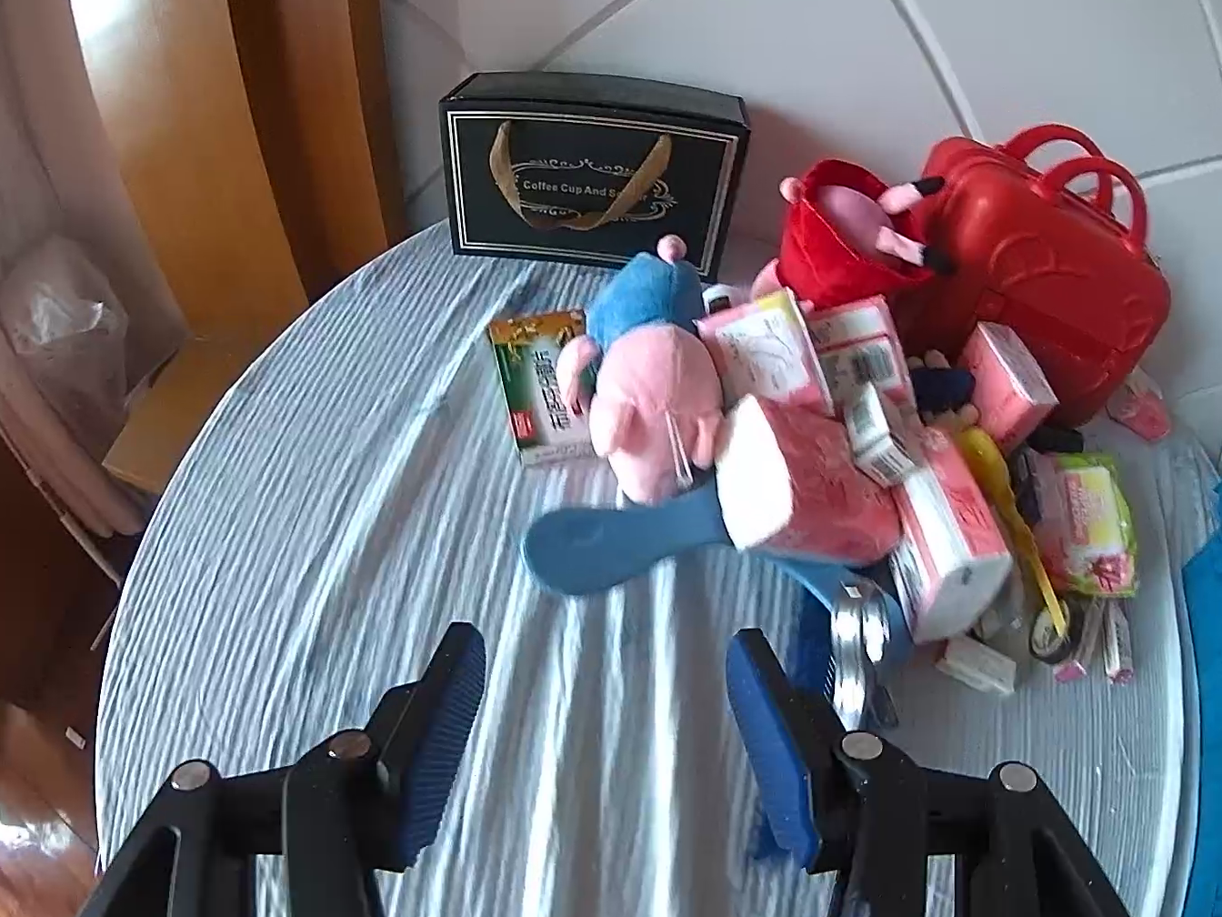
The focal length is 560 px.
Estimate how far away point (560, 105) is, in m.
0.39
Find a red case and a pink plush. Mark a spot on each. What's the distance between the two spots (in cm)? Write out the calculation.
Red case: pixel (1044, 263), depth ≈ 31.7 cm
Pink plush: pixel (655, 418), depth ≈ 31.6 cm
Gap across the image ≈ 35.9 cm
Depth gap = 31.7 − 31.6 = 0.1 cm
Total distance = √(gap across the image² + depth gap²) = √(35.9² + 0.1²) = 35.9 cm
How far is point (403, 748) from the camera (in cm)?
7.7
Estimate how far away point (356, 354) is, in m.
0.45
